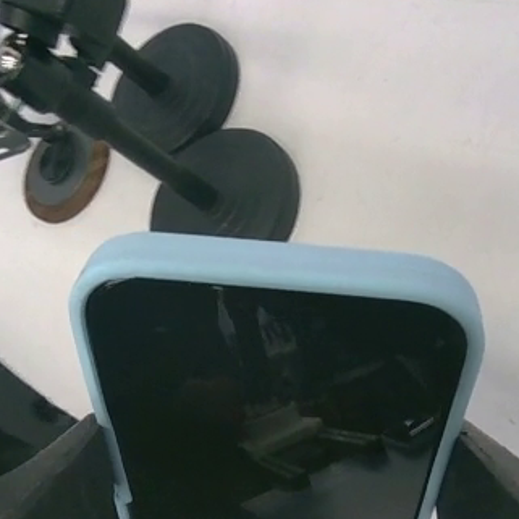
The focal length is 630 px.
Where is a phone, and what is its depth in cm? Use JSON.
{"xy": [278, 385], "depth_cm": 12.1}
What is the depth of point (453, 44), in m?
0.371
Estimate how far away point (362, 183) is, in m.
0.381
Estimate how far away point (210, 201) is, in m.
0.407
